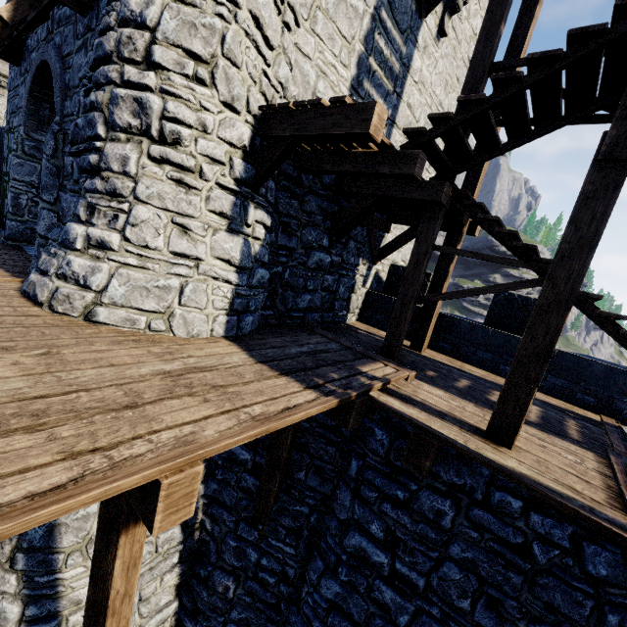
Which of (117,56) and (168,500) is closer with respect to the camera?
(168,500)

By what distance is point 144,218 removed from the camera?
4.11 m

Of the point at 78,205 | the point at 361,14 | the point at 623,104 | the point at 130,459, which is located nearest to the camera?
the point at 130,459

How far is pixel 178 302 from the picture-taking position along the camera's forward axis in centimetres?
443

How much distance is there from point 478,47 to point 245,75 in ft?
14.1

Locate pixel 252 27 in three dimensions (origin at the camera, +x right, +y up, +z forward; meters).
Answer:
(-0.82, 3.85, 4.22)

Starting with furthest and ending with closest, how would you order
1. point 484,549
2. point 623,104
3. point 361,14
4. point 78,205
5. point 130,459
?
point 361,14
point 78,205
point 484,549
point 623,104
point 130,459

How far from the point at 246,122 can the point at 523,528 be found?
626 centimetres

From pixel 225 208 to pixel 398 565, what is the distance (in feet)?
17.8

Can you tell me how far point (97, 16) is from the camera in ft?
15.8

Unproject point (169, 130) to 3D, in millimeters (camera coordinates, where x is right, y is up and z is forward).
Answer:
(-1814, 2310, 3963)

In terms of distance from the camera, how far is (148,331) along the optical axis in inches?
172

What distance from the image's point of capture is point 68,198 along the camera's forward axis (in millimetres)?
4973

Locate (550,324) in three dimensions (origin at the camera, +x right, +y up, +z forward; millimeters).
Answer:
(2734, -130, 3623)

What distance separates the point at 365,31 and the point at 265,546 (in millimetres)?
9926

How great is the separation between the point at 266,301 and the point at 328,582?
4.59 metres

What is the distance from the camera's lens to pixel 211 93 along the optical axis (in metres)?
4.09

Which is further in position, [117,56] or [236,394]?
[117,56]

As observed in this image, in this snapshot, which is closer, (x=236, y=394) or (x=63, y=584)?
(x=236, y=394)

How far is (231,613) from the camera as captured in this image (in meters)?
5.20

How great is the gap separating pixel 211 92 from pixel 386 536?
6380mm

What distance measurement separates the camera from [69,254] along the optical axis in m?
4.26

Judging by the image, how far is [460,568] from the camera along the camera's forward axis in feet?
12.5
